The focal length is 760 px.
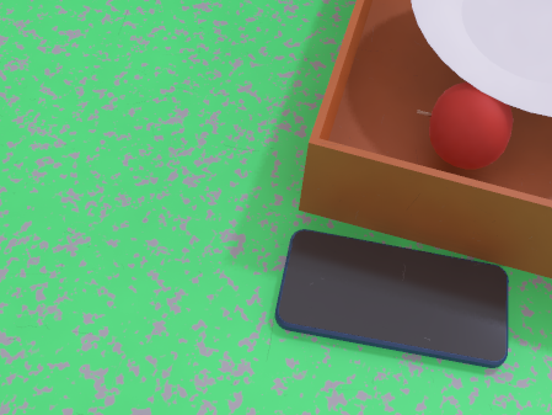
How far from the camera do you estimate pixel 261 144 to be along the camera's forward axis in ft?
1.787

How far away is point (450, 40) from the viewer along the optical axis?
0.529 meters

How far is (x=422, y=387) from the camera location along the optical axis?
1.489 ft

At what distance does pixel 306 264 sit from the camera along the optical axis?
0.485 meters

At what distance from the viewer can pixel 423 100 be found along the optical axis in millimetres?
573

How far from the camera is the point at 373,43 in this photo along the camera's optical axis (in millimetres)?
602

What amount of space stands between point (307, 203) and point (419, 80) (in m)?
0.153

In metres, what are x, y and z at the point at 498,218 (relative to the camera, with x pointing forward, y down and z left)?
(0.461, 0.007, -0.137)

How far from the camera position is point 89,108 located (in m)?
0.553

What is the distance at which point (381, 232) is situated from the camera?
510 millimetres

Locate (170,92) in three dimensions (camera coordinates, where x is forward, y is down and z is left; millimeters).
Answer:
(566, -84, 78)

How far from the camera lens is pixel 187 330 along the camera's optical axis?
466 mm

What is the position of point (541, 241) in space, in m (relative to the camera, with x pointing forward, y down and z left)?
(0.468, 0.022, -0.166)
